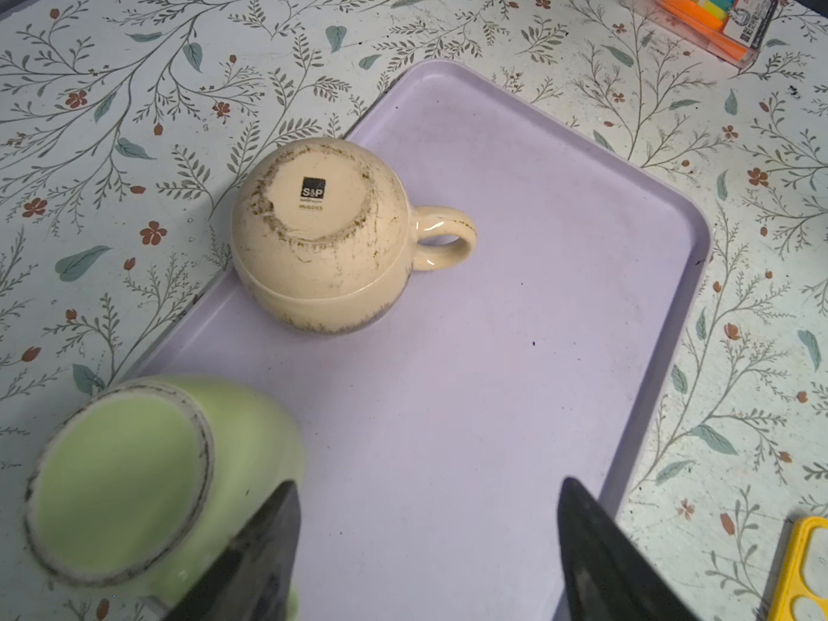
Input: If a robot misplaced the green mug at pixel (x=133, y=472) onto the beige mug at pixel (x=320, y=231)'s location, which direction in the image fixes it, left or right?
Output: Left
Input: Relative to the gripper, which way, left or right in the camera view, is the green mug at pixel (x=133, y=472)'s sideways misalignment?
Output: Left
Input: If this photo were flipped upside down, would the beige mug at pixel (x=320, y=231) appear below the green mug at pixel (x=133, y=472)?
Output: Yes
